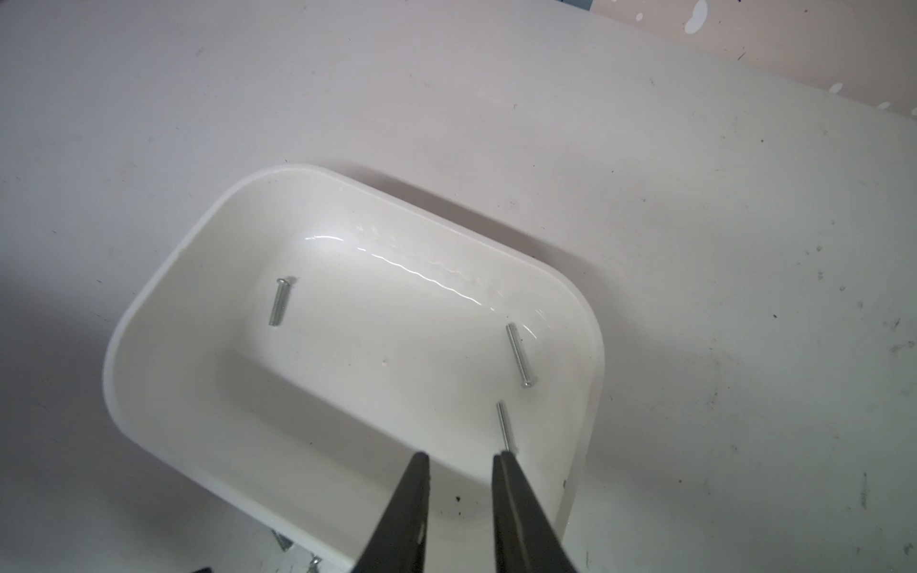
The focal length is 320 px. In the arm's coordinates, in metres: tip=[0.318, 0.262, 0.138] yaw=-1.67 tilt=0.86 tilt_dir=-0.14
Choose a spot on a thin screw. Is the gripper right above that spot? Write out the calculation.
Thin screw: at (282, 295)
Spot straight below the gripper: (450, 446)
Gap right in the picture ≈ -0.128 m
Gap up in the picture ≈ 0.095 m
Picture right, in the arm's axes = (cos(yaw), sin(yaw)) = (cos(-1.67), sin(-1.67)) = (-0.099, -0.995)
Picture up, in the arm's axes = (-sin(yaw), cos(yaw)) = (0.995, -0.099)
Move = gap right * picture right + gap up * picture up = -0.128 * (-0.099, -0.995) + 0.095 * (0.995, -0.099) = (0.107, 0.118) m
New position = tip + move = (0.318, 0.262) + (0.107, 0.118) = (0.425, 0.380) m
Length of the move = sqrt(0.107^2 + 0.118^2) = 0.159 m
Lined up (within 0.02 m)? 0.159 >= 0.02, so no
